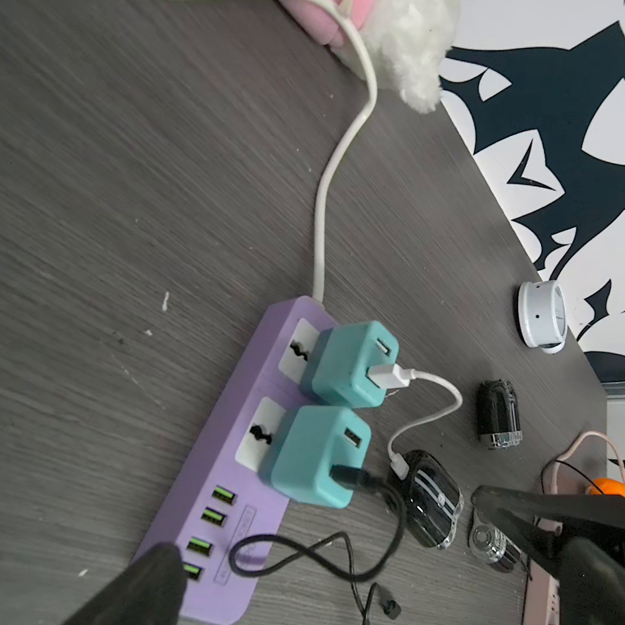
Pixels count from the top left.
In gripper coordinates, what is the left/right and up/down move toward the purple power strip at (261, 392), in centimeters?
5.4 centimeters to the left, then 2.9 centimeters down
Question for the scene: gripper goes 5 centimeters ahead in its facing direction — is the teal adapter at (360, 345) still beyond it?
Yes
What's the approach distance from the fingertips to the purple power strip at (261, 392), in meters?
0.113 meters
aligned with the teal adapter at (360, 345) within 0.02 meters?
Yes
